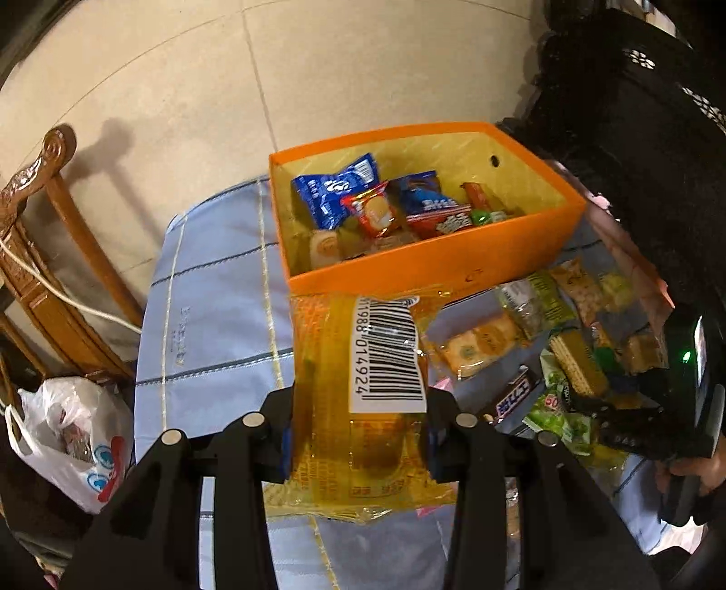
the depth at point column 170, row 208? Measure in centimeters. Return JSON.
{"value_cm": 42.7}
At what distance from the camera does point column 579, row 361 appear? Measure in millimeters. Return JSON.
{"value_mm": 220}
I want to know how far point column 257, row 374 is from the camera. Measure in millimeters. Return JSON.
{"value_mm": 270}
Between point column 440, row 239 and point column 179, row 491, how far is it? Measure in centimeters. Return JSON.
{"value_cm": 21.2}
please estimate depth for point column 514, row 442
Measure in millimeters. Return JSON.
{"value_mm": 68}
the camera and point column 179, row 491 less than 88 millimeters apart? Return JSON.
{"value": true}
